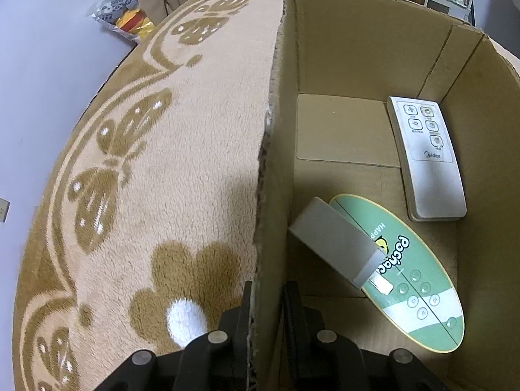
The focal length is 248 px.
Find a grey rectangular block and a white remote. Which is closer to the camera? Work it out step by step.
Grey rectangular block: at (335, 240), depth ~ 12.2 cm
White remote: at (426, 160), depth ~ 15.7 cm
Comparison: 12.2 < 15.7
Answer: grey rectangular block
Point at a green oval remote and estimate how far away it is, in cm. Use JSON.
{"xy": [414, 284], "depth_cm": 14.5}
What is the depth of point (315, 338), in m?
0.076
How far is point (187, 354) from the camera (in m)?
0.067
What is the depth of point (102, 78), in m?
0.767
